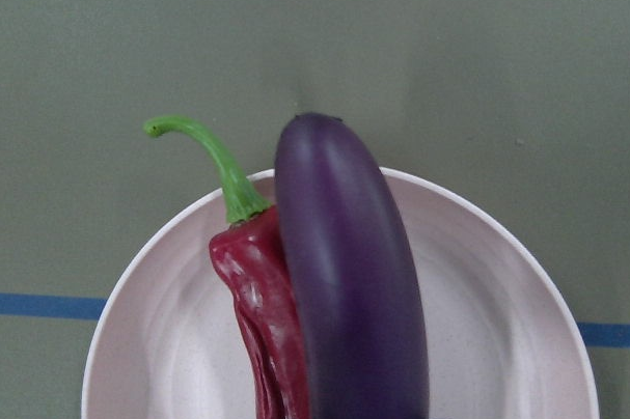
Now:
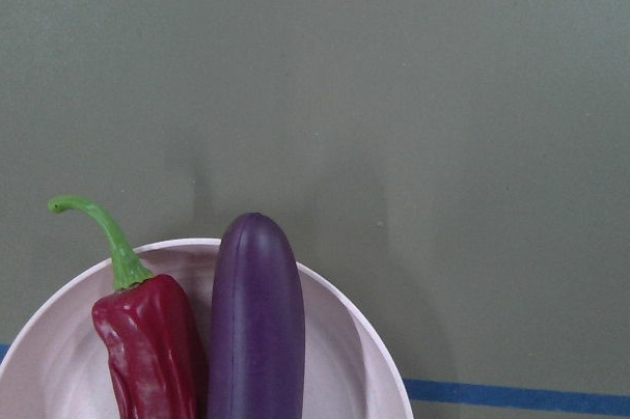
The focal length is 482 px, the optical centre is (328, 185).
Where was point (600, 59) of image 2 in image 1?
out of view
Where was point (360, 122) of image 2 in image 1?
[491, 22]
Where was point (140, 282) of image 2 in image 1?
[259, 213]
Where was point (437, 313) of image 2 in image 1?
[594, 242]
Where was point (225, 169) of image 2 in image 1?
[333, 87]
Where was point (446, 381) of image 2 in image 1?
[609, 319]
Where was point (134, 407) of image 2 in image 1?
[270, 356]
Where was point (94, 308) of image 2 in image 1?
[212, 245]
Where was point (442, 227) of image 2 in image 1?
[596, 140]
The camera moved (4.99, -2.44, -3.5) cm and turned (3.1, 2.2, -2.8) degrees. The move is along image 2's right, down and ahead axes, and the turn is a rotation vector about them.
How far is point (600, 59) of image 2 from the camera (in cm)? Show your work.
Match in image 1: out of view, so can't triangulate
Estimated depth ≈ 25.3 cm
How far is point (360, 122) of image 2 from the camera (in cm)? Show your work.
Match in image 1: (491, 22)
Lens distortion: small
Without the rotation = (491, 22) rotated by (-3.1, -2.2, 2.8) degrees = (475, 60)
Disparity in x = 475 - 360 = 115 px
Pixels from centre = 475 - 328 = 147 px
Depth = (focal length · move right - pixels from centre · move ahead) / disparity = (482 · 4.99 - 147 · (-3.5)) / 115 = (2405.18 - (-514.5)) / 115 = 2919.68 / 115 = 25.4 cm
